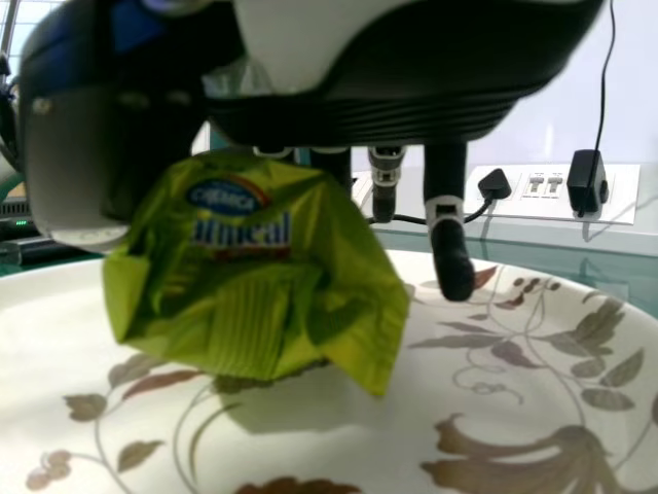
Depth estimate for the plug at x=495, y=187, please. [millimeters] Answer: Roughly 440 millimeters.
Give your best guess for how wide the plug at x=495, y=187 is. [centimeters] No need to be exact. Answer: Roughly 3 centimeters.
